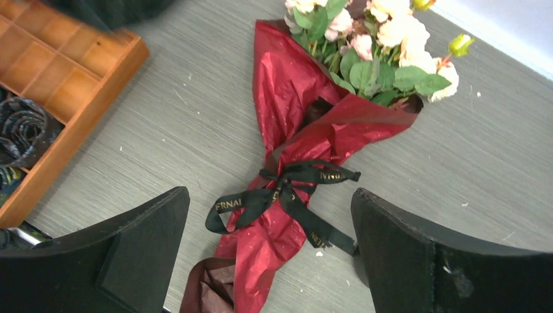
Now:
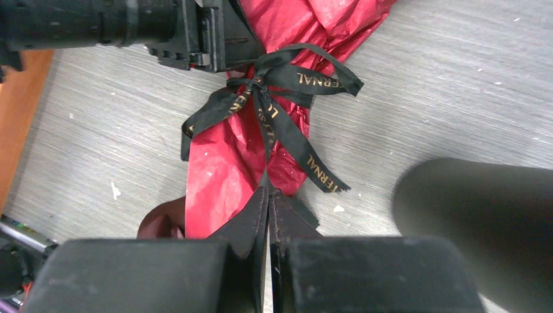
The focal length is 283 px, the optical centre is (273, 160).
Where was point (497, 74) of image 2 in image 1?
[418, 184]
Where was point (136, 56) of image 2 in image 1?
[190, 117]
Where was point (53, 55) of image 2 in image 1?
[117, 98]
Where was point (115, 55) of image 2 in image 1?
[172, 112]
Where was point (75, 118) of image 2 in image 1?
[124, 151]
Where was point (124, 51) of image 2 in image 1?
[181, 111]
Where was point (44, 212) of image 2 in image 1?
[71, 225]
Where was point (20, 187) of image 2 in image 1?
[51, 199]
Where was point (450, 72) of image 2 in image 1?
[394, 178]
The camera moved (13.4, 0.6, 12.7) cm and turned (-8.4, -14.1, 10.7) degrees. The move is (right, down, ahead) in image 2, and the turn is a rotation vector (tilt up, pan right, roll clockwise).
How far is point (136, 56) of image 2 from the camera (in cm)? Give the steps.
In image 1: (190, 117)
Lens distortion: small
Without the rotation = (190, 117) rotated by (8.4, 14.1, -10.7) degrees = (250, 86)
Disparity in x = 250 - 136 = 114 px
Pixels from centre = 250 - 273 = -23 px
Depth = (focal length · move right - pixels from centre · move ahead) / disparity = (283 · 13.4 - (-23) · 12.7) / 114 = (3792.2 - (-292.1)) / 114 = 4084.3 / 114 = 35.8 cm
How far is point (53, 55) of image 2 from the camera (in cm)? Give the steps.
In image 1: (117, 98)
Lens distortion: small
Without the rotation = (117, 98) rotated by (8.4, 14.1, -10.7) degrees = (183, 84)
Disparity in x = 183 - 53 = 130 px
Pixels from centre = 183 - 273 = -90 px
Depth = (focal length · move right - pixels from centre · move ahead) / disparity = (283 · 13.4 - (-90) · 12.7) / 130 = (3792.2 - (-1143)) / 130 = 4935.2 / 130 = 38.0 cm
